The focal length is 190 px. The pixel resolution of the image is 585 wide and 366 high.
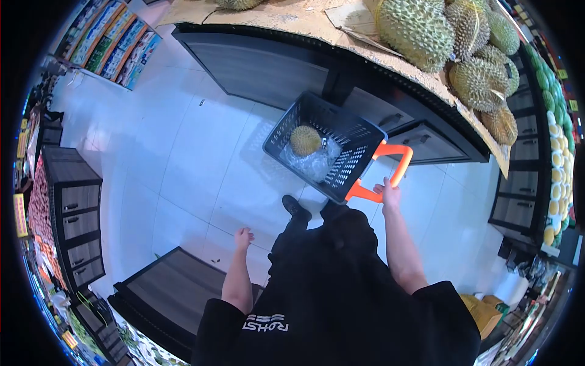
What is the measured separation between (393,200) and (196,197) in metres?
1.348

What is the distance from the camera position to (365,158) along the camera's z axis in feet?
2.633

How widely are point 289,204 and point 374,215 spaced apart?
2.199 feet

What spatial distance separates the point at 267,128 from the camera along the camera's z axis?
133.2cm

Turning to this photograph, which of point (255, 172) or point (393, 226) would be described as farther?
point (255, 172)

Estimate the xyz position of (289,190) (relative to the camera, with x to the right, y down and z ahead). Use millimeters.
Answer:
(-80, 25, 1325)

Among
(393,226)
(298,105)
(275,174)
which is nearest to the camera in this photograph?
(393,226)

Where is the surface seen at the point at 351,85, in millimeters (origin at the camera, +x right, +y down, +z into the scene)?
(197, -401, 645)

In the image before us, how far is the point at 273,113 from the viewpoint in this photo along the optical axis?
129.7 centimetres

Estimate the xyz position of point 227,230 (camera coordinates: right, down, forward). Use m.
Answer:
(-0.564, 0.336, 1.330)

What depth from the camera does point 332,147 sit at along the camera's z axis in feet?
3.829

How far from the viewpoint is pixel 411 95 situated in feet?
1.760

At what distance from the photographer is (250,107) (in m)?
1.276

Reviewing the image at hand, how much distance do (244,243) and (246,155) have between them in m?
0.892

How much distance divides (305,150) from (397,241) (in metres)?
0.823

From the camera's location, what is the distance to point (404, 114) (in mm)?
665

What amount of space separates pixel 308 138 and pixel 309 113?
0.164 m

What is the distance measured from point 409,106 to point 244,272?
81.8cm

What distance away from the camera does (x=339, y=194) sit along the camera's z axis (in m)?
0.830

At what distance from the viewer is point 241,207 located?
52.62 inches

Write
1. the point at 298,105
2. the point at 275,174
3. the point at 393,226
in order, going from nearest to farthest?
1. the point at 393,226
2. the point at 298,105
3. the point at 275,174

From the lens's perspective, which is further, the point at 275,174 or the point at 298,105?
the point at 275,174
